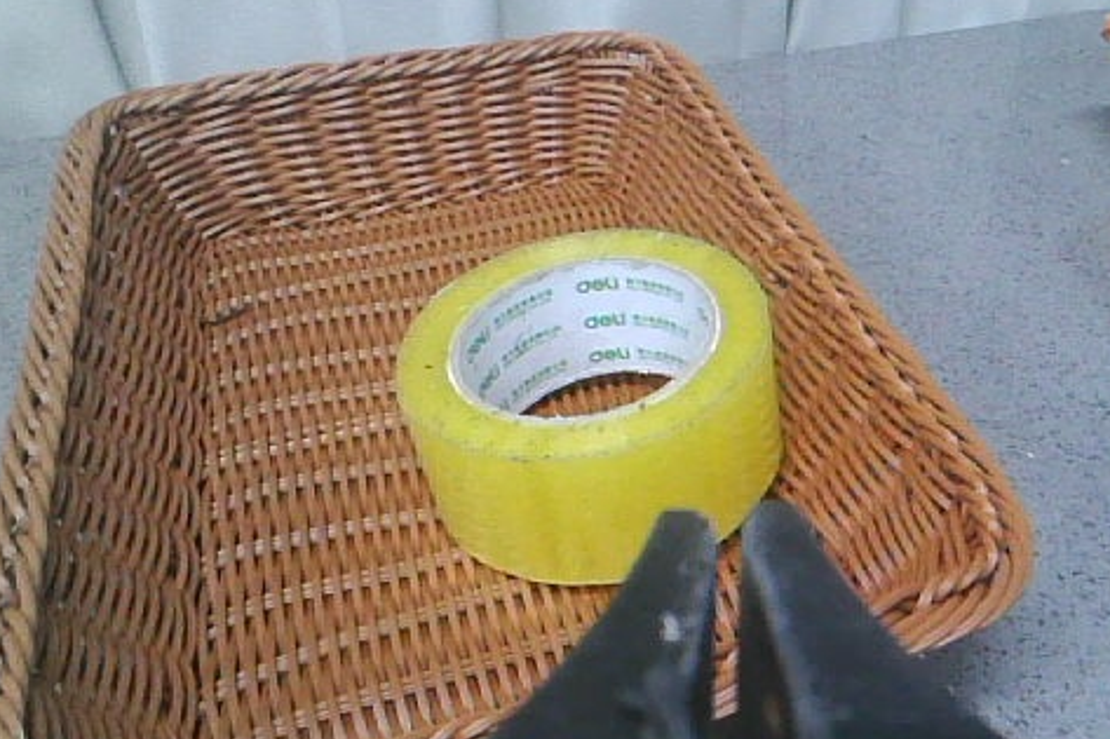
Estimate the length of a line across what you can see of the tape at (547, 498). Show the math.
True span ≈ 10.3 cm
Opposite edges: (420, 463), (770, 347)
Apparent span = sqrt((770 - 420)^2 + (463 - 347)^2) = 369 px
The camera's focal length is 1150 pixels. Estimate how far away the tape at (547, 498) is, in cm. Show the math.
Distance = focal length * true span / apparent span = 1150 * 10.3 / 369 = 32.1 cm
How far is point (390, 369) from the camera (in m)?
0.408
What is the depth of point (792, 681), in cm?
7.8
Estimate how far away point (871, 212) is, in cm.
52.9
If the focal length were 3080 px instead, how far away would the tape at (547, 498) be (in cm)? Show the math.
Distance = focal length * true span / apparent span = 3080 * 10.3 / 369 = 86.0 cm
